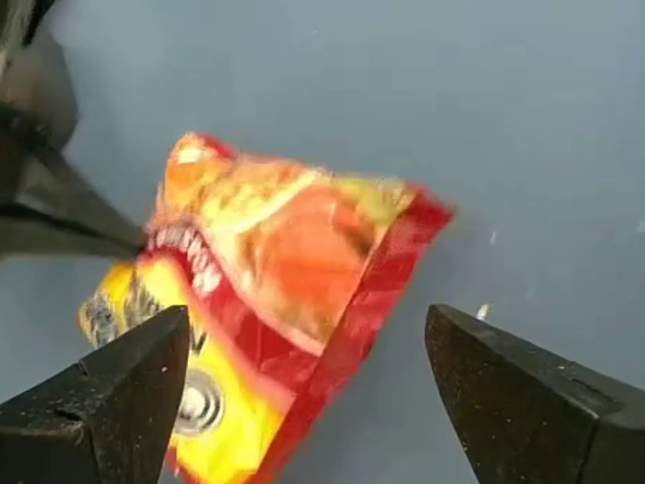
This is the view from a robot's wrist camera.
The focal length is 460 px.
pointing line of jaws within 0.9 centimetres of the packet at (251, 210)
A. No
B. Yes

A.

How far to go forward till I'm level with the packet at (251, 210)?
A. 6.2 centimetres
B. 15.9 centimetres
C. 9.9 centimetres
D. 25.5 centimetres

A.

